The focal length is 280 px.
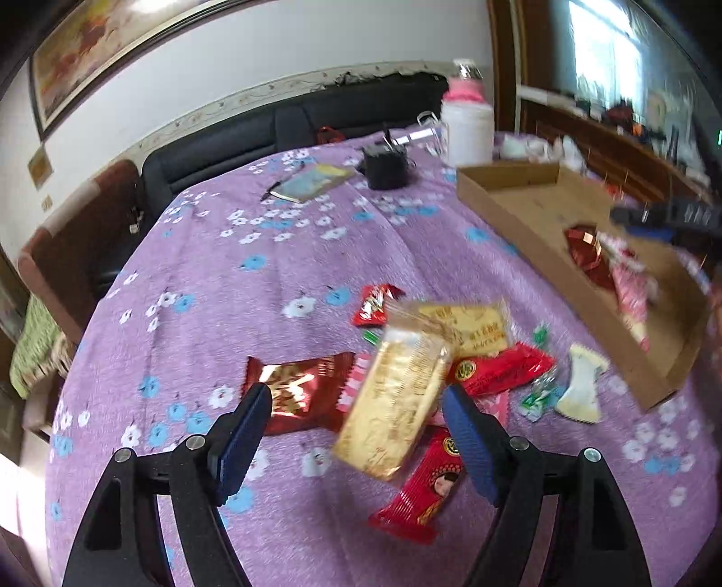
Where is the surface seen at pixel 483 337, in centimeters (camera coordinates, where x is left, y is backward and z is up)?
(-7.9, -16.0, -1.6)

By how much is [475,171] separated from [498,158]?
0.192m

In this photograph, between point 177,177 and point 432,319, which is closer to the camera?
point 432,319

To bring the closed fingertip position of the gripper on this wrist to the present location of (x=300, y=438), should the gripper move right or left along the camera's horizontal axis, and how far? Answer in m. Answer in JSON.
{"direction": "left", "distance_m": 0.033}

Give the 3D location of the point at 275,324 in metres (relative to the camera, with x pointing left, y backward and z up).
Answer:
(0.064, -0.211, -0.011)

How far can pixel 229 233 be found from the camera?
32.7 cm

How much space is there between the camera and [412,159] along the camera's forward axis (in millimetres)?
402

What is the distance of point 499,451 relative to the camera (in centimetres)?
6.6

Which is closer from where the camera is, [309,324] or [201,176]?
[309,324]

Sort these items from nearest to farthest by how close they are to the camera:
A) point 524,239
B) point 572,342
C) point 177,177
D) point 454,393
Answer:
point 454,393 < point 572,342 < point 524,239 < point 177,177

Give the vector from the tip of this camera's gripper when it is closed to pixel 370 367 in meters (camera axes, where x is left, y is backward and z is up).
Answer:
(-0.007, -0.003, 0.007)

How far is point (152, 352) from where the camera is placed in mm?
205

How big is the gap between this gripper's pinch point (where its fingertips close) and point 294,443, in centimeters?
5.8

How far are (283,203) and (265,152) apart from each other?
3.445 ft

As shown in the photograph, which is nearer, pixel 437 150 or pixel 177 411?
pixel 177 411

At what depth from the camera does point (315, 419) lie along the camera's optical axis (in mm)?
144

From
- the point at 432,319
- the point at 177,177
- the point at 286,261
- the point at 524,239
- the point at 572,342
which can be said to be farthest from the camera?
the point at 177,177

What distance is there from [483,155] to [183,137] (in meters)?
1.571

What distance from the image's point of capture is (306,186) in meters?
0.372

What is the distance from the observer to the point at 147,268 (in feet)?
0.996

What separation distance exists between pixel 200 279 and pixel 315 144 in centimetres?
110.1

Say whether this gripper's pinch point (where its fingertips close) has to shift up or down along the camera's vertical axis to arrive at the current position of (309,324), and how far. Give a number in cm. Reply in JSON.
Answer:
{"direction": "up", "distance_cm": 2.5}

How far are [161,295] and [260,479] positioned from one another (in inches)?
9.14

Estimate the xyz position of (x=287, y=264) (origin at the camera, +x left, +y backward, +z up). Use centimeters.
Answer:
(6.6, -25.6, 4.4)

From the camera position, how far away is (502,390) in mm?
140

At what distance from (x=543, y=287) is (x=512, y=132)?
1.589m

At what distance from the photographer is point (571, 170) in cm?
27.0
